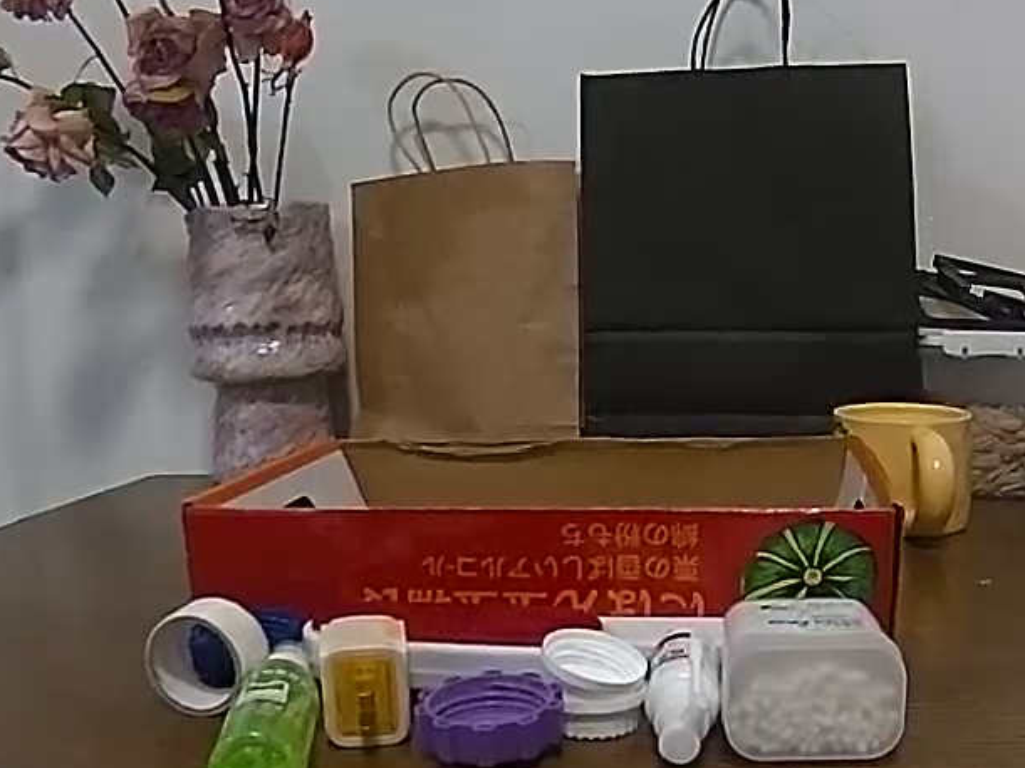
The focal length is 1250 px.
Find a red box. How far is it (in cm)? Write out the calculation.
Position in the image: (463, 542)
Opposite edges: (187, 545), (898, 537)
Apparent size = √((898 - 187)² + (545 - 537)²) = 711 px
Actual size ≈ 32.7 cm
Depth = focal length × actual size / apparent size = 1250 × 32.7 / 711 = 57.5 cm
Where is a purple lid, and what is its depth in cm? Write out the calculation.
Position in the image: (482, 723)
Opposite edges: (415, 729), (564, 712)
Apparent size = √((564 - 415)² + (729 - 712)²) = 150 px
Actual size ≈ 5.4 cm
Depth = focal length × actual size / apparent size = 1250 × 5.4 / 150 = 45.0 cm
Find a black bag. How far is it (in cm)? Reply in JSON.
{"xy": [744, 200], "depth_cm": 89.1}
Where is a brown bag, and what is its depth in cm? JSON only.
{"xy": [463, 254], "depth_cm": 101.3}
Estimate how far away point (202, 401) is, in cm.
117.8
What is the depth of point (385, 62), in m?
1.064
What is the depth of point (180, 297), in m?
1.164
